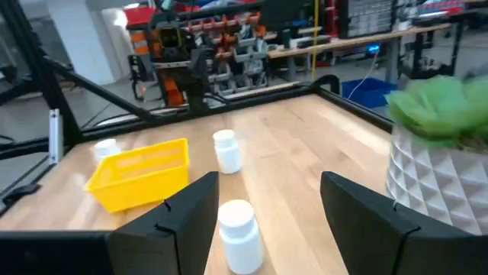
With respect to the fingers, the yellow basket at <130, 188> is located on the left.
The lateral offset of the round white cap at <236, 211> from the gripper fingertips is 19 millimeters to the left.
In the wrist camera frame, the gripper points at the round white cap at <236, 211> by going down.
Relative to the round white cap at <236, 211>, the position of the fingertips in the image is higher.
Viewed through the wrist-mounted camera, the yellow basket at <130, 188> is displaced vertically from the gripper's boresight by 142 millimeters down.
